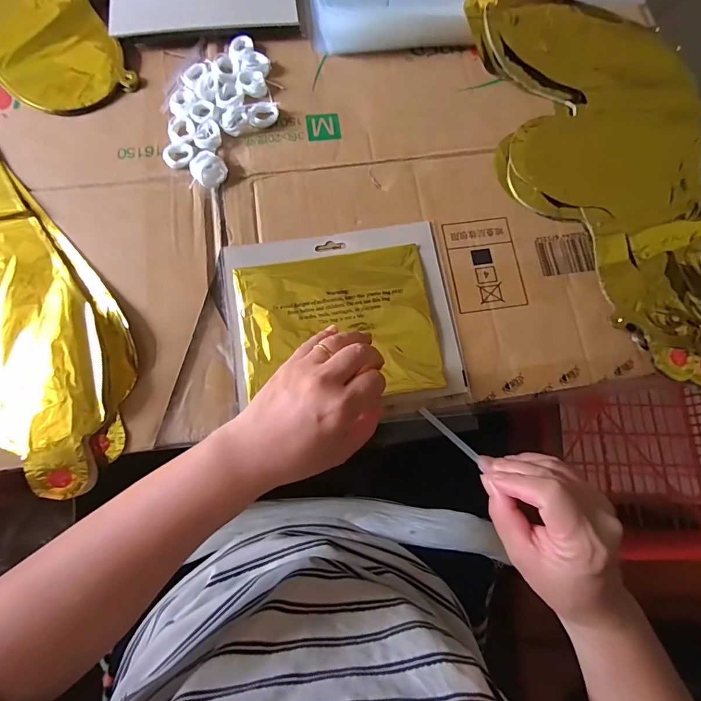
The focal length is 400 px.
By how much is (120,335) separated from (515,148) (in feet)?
1.346

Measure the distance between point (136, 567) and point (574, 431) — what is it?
28.46 inches

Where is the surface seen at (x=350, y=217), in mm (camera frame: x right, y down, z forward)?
(1, -129, 380)

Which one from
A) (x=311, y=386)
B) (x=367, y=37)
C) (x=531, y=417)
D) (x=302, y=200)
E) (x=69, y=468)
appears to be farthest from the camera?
(x=531, y=417)

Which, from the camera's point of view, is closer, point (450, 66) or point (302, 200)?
point (302, 200)

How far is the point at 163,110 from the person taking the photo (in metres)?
0.404

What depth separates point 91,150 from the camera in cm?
40.0

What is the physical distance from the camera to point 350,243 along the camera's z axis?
374mm

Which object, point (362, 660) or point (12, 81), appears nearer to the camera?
point (362, 660)

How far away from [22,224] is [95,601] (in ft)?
1.064

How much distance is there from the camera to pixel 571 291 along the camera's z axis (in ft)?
1.200

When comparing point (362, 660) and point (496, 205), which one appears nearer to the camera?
point (362, 660)

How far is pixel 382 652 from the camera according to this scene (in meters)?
0.291

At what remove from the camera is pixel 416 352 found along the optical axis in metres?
0.348

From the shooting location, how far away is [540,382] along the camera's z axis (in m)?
0.351

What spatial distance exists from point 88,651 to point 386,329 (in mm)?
288

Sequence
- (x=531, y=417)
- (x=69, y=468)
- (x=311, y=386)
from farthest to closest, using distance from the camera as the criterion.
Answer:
(x=531, y=417), (x=69, y=468), (x=311, y=386)

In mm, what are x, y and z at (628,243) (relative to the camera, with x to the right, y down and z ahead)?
(265, -102, 368)

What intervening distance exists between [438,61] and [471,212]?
0.196m

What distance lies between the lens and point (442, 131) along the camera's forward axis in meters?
0.404

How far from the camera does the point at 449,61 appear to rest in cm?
43.0

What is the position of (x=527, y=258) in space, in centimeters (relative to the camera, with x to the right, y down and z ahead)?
(16.9, -8.9, 37.2)

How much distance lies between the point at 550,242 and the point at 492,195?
0.073 metres
